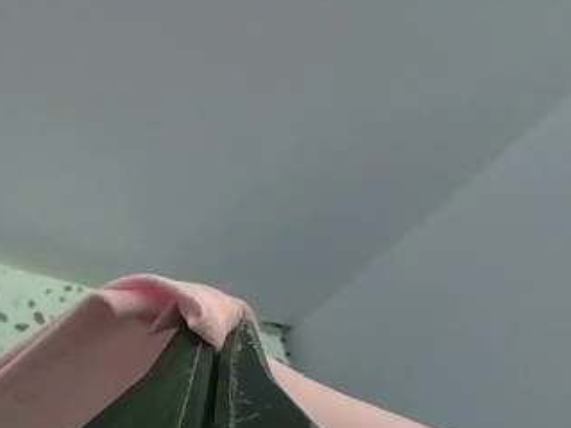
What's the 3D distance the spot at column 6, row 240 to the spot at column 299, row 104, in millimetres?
402 mm.
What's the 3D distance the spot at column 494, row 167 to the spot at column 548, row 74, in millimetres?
161 mm.
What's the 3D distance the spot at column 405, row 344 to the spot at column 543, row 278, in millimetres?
231 mm.
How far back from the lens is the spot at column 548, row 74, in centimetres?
95.8 cm.
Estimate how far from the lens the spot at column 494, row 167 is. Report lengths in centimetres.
105.7 cm.
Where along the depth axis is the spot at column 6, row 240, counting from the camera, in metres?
0.857 m.
